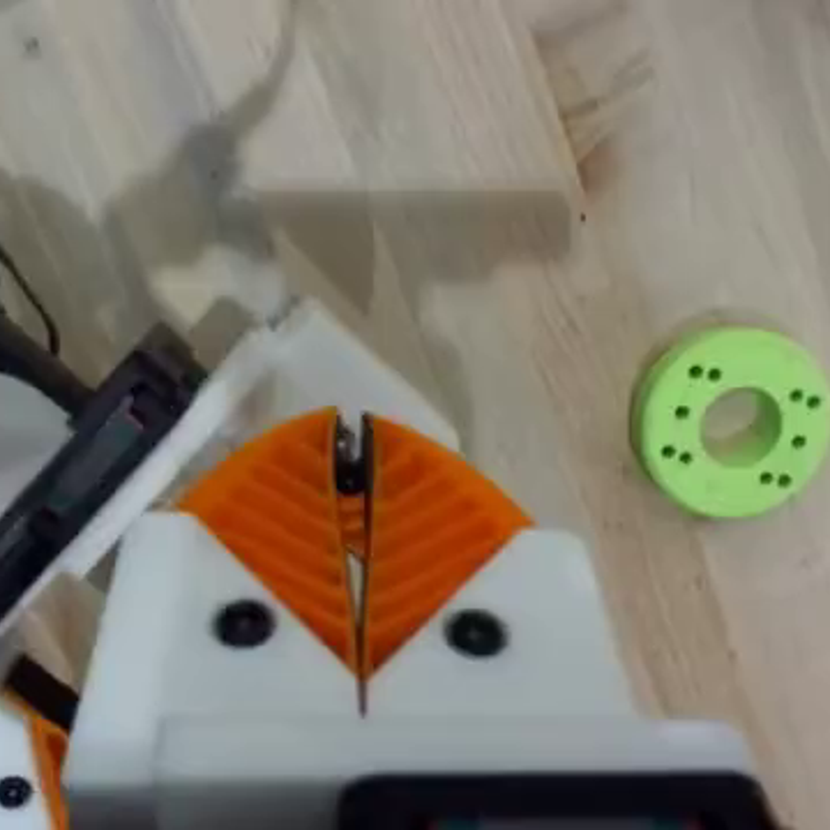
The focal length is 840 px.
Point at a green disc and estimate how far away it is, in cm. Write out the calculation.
Location: (729, 471)
Edge pixels: (732, 328), (732, 515)
Size in the image = 515 - 328 = 187 px
Actual size ≈ 8.7 cm
Depth = focal length * actual size / size in the image = 840 * 8.7 / 187 = 39.1 cm
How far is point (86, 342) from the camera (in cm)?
38.3
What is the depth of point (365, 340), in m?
0.389
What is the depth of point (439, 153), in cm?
37.2
